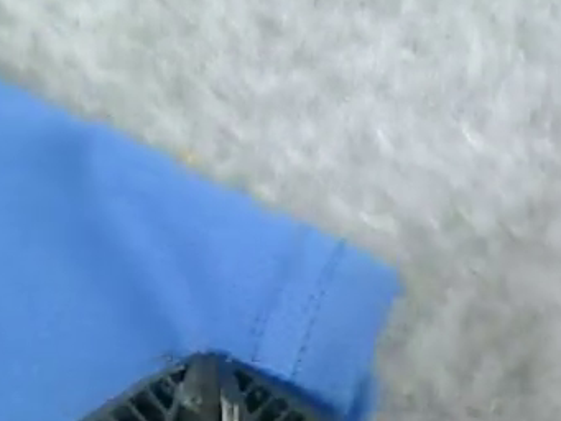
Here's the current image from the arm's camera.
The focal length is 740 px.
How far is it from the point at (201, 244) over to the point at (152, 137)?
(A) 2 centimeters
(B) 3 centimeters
(B) 3 centimeters

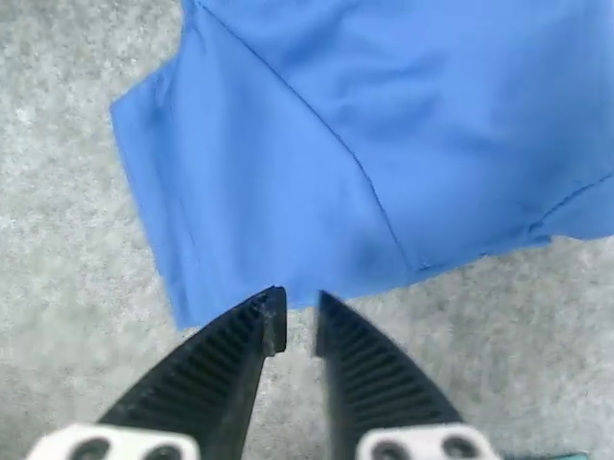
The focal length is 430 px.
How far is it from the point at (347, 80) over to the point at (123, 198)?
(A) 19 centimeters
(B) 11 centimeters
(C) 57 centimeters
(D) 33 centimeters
(B) 11 centimeters

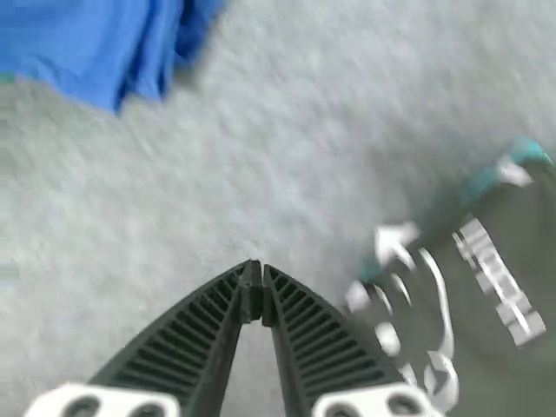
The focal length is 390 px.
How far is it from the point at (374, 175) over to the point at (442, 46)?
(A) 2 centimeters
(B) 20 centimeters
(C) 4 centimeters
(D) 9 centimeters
(D) 9 centimeters

